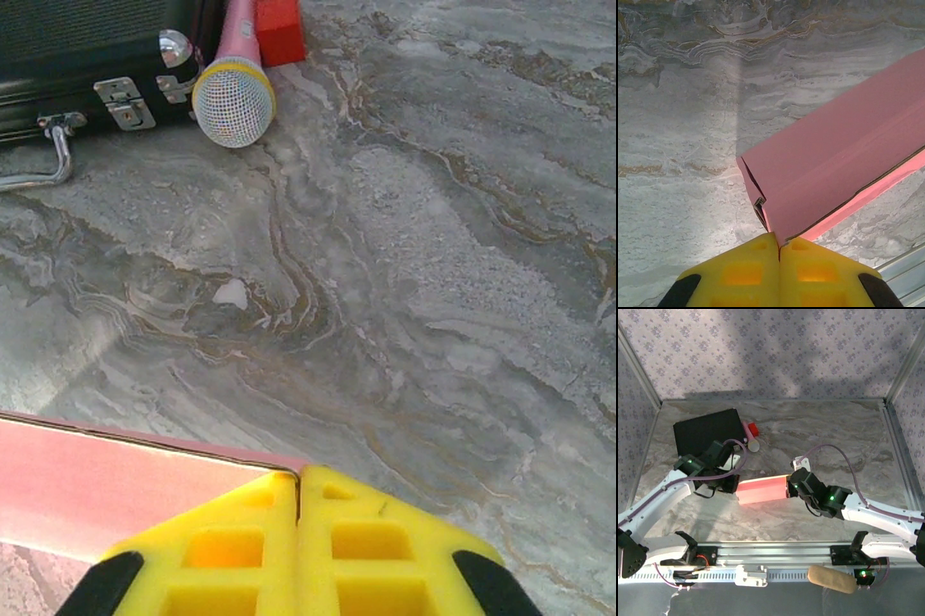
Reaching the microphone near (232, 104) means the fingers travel 1.4 inches to the left, 2.2 inches up and 10.0 inches forward.
